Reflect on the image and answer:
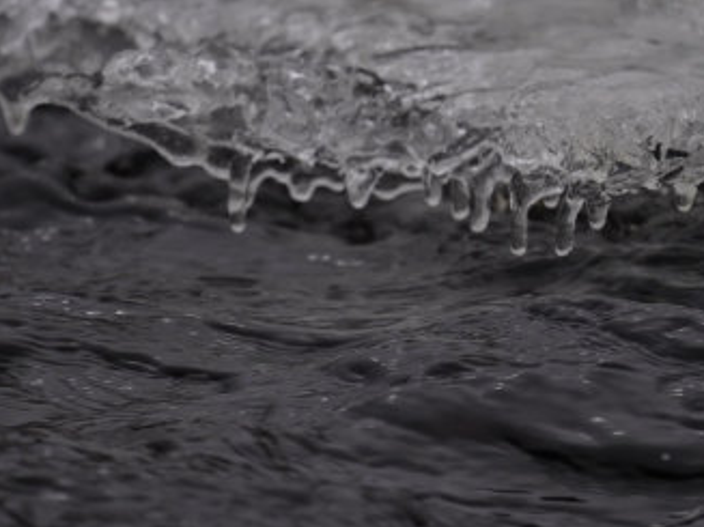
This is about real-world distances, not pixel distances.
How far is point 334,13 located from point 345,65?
1.09ft

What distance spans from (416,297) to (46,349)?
63cm

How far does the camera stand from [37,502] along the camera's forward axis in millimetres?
2513

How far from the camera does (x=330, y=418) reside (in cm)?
282

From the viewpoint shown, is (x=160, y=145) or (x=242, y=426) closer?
(x=242, y=426)

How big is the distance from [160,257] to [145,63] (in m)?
0.46

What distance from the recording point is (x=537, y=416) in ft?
9.30

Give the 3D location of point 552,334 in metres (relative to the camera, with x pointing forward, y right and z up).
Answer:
(3.11, 0.30, -0.11)

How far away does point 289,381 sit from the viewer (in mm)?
2977

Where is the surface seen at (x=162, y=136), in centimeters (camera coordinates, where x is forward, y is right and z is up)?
(394, -36, 24)

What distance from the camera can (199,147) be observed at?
3886 millimetres

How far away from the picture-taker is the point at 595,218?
3.41 meters

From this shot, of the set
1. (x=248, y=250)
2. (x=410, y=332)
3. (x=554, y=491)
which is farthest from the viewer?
(x=248, y=250)

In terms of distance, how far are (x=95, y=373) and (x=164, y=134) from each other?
3.31 feet

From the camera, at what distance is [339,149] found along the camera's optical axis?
375cm

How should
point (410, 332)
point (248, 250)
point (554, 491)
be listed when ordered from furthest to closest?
point (248, 250), point (410, 332), point (554, 491)

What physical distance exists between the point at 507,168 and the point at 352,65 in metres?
0.50

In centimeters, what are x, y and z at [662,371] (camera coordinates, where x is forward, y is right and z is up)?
(297, 45, -16)

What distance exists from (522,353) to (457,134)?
0.65 m

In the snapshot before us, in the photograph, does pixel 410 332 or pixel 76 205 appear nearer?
pixel 410 332

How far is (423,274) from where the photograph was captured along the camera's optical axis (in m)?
3.54

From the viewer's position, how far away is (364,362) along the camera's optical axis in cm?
303

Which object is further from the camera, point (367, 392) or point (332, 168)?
point (332, 168)
